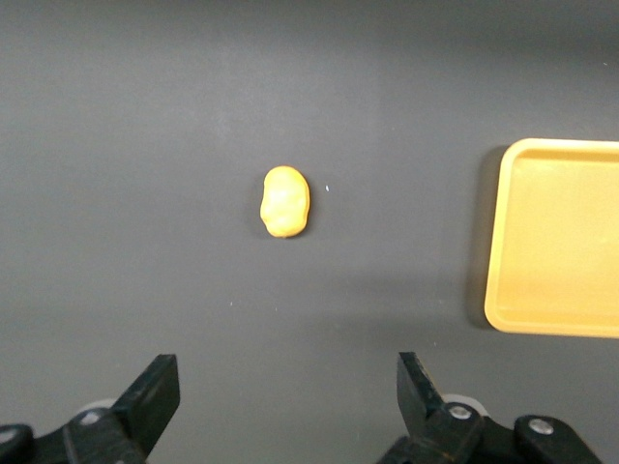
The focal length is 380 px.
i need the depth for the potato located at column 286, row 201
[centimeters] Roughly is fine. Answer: 49
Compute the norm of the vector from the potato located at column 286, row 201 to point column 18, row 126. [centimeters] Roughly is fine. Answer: 40
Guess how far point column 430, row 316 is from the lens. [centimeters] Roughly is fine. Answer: 55
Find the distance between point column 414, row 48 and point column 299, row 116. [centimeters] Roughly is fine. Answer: 18
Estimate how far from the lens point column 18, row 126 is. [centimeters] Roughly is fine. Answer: 52
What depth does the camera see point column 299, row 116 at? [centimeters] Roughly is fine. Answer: 51
